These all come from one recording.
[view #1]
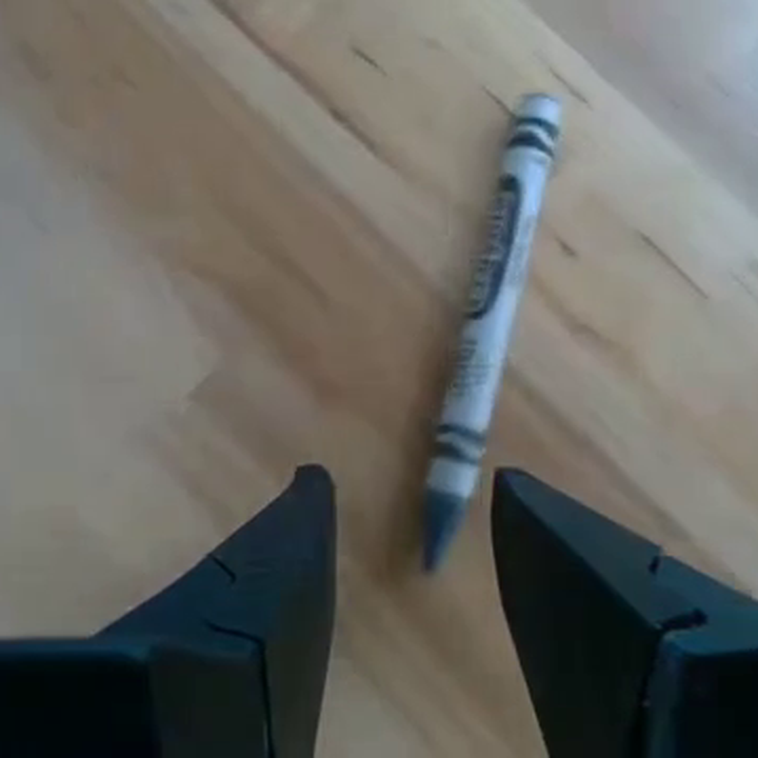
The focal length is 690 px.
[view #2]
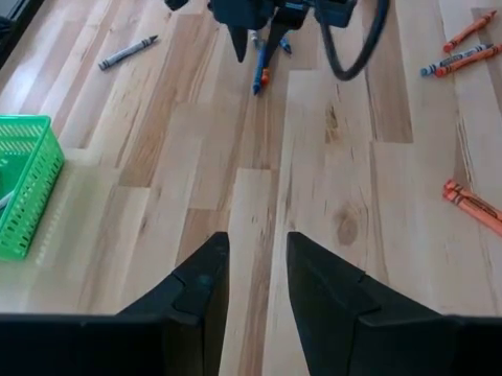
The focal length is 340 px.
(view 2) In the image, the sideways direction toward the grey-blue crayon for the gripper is left.
